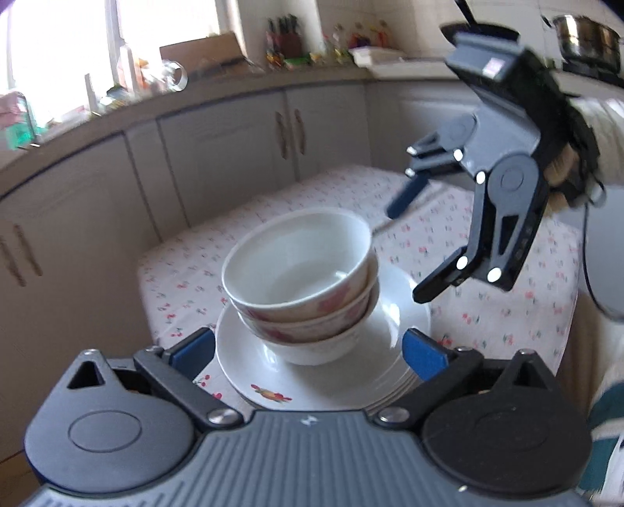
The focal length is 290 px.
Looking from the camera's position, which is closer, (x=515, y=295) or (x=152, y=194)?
(x=515, y=295)

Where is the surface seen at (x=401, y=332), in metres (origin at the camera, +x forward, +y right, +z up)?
(0.240, 0.080, -0.061)

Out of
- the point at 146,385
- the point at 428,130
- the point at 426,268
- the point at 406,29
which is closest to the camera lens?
the point at 146,385

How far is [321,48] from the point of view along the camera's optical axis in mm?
1004

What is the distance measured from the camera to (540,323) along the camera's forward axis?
22.4 centimetres

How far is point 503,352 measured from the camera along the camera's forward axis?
21.4 cm

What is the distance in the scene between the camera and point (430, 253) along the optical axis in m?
0.36

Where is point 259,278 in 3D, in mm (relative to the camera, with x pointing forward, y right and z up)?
(227, -39, -13)

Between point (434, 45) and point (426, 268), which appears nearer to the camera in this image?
point (426, 268)

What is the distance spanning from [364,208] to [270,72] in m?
0.48

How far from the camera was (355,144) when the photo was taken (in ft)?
3.31

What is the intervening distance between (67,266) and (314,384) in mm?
677

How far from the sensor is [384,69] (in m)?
0.79

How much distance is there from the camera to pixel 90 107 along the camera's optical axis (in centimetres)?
70.0

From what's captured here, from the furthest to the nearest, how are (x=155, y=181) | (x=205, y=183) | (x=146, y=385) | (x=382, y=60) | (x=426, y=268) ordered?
1. (x=382, y=60)
2. (x=205, y=183)
3. (x=155, y=181)
4. (x=426, y=268)
5. (x=146, y=385)

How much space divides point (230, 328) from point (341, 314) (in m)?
0.12

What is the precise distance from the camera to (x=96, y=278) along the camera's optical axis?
1.944 feet

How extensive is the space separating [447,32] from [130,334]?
56.19 inches

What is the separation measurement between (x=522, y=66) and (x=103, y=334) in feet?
3.04

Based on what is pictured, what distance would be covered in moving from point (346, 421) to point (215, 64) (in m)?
1.24

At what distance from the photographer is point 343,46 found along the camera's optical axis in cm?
102.8

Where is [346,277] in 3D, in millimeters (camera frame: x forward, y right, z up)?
(167, 22, -9)

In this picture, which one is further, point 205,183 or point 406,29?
point 406,29
